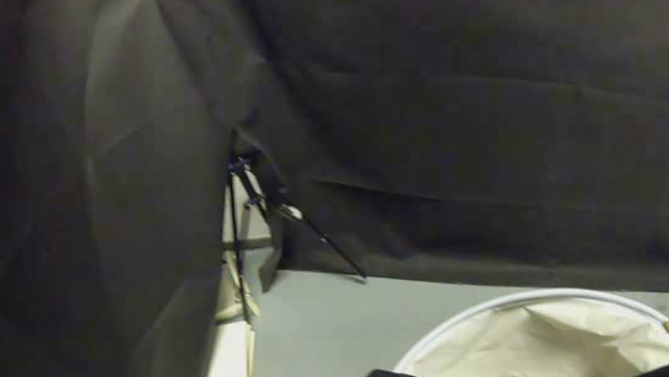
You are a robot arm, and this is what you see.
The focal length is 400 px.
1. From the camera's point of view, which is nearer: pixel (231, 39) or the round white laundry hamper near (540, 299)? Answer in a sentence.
Weighing pixel (231, 39) against the round white laundry hamper near (540, 299) for camera distance, the nearer is the round white laundry hamper near (540, 299).
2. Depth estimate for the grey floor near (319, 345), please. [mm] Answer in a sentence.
From the viewpoint of this photo, the grey floor near (319, 345) is 878 millimetres away.
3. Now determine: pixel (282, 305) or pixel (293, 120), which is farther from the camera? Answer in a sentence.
When pixel (282, 305) and pixel (293, 120) are compared by camera distance, the farther is pixel (282, 305).
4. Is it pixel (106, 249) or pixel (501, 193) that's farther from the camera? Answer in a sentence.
From the camera's viewpoint, the farther of pixel (106, 249) and pixel (501, 193) is pixel (501, 193).
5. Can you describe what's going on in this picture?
A large dark cloth fills most of the view, with a gap on the left where thin black rods poke out. At the lower right is part of a round container with a white rim and cream-coloured material inside. Some pale, light-coloured objects show through the gap in the cloth.
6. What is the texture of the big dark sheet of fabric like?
Creased and wrinkled
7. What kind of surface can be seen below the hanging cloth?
It is a plain, smooth-looking grey surface that appears to be the floor.
